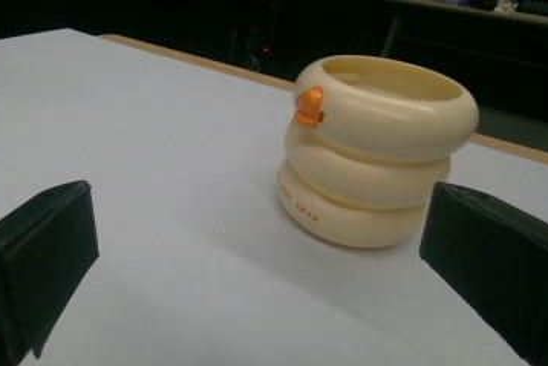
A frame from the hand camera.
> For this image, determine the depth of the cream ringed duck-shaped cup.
The distance from the camera to the cream ringed duck-shaped cup is 171 millimeters.
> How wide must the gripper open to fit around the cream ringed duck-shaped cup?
The real-world width of the cream ringed duck-shaped cup is close to 95 millimeters.
